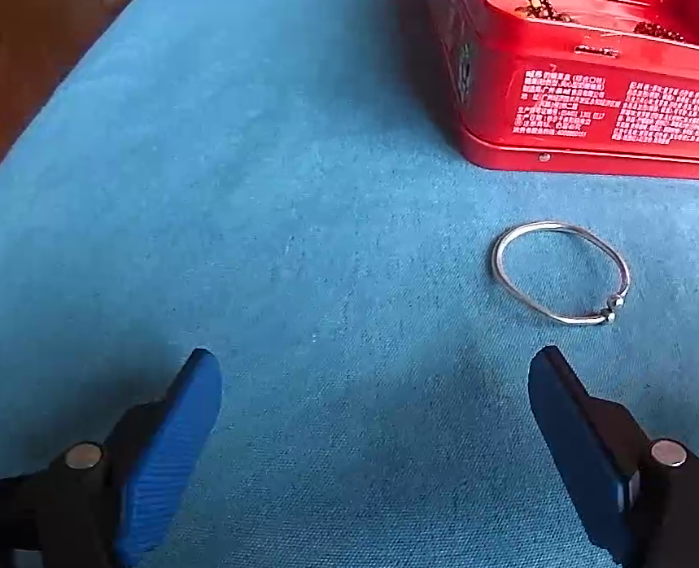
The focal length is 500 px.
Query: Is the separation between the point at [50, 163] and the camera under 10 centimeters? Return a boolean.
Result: False
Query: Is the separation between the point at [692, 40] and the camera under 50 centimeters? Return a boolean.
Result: True
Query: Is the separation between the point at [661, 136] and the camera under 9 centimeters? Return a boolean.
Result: False
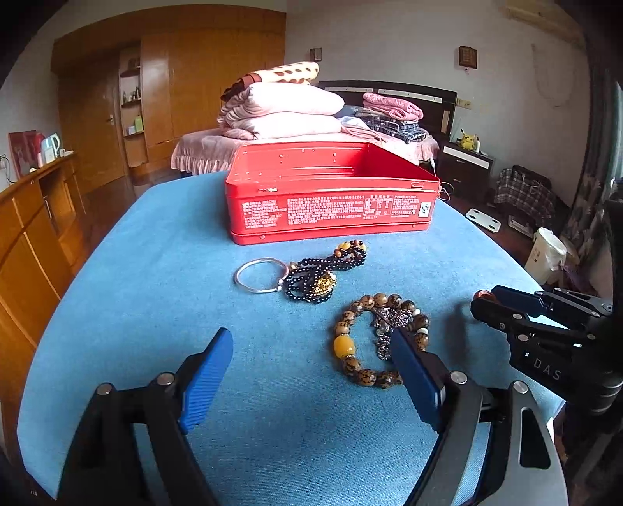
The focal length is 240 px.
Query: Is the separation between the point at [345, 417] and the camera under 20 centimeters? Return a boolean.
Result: True
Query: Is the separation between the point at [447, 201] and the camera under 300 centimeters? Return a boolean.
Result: True
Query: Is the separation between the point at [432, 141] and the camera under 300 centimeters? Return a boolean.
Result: True
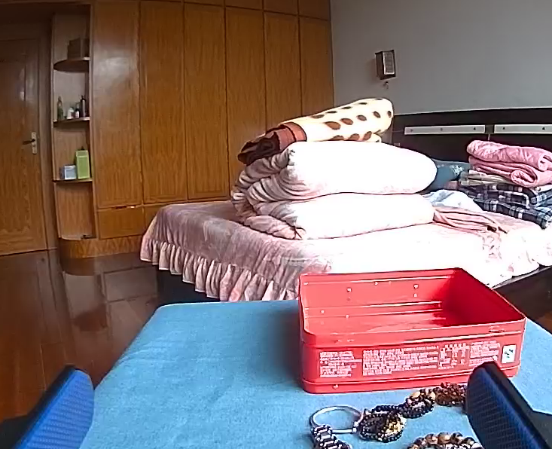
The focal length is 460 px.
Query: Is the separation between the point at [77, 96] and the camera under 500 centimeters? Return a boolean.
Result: True
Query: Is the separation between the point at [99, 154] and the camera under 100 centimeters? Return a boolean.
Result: False
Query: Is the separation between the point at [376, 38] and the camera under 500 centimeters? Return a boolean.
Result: True
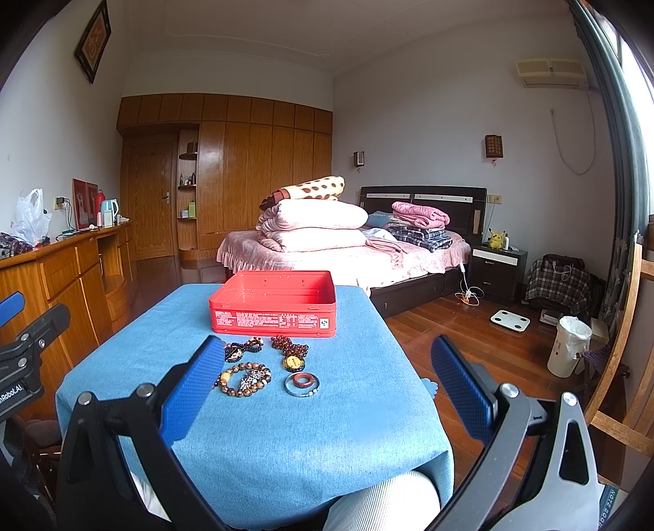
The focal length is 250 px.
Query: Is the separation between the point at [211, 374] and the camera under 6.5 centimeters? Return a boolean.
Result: False
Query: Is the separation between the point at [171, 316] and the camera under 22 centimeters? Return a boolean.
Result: False
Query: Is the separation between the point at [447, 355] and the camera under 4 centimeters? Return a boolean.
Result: False
